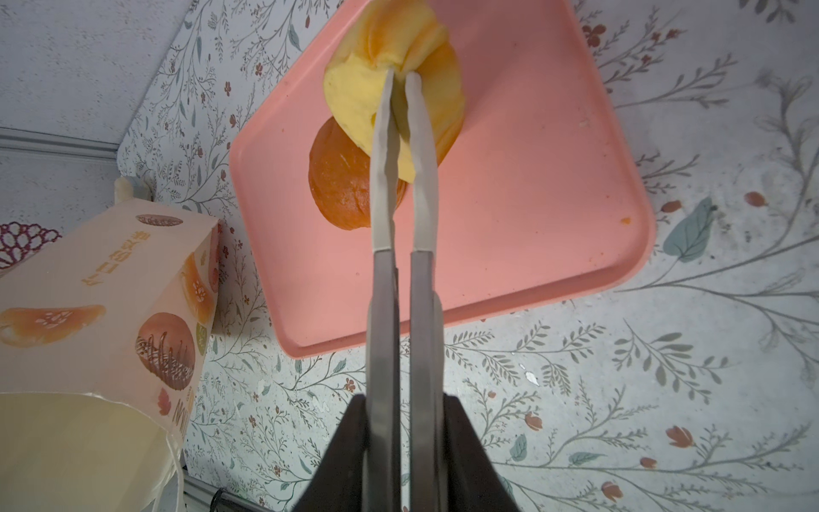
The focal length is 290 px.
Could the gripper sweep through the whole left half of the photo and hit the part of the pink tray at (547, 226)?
No.
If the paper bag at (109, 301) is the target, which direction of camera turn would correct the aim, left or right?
Left.
